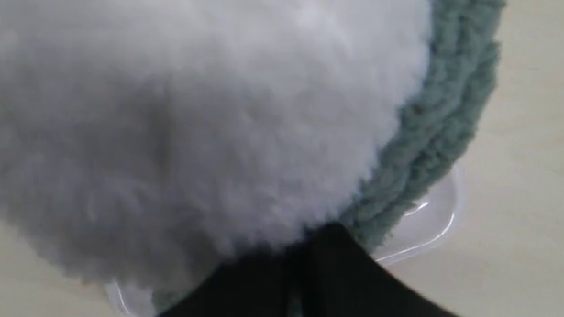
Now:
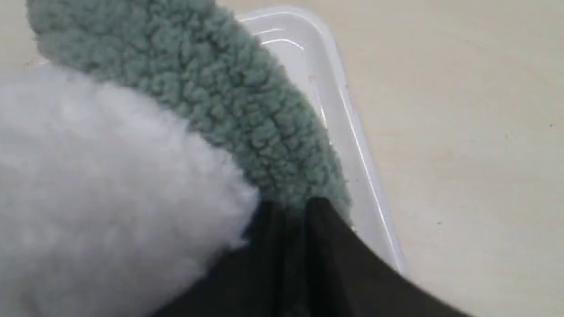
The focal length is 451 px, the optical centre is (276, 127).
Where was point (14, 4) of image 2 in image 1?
out of view
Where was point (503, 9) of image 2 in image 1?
out of view
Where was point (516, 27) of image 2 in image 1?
out of view
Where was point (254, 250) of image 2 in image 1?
on the gripper
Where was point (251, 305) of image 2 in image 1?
on the gripper
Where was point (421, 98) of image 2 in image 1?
out of view
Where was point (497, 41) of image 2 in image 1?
out of view
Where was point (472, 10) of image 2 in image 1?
out of view
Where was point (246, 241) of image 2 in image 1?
on the gripper
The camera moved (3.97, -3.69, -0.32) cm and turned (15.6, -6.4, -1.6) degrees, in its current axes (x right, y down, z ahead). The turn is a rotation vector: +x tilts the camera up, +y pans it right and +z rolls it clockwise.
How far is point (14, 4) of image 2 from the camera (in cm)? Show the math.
Match in image 1: out of view, so can't triangulate
Depth by eye ≈ 28.1 cm
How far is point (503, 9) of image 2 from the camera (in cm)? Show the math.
Match in image 1: out of view, so can't triangulate
Depth by eye ≈ 29.7 cm
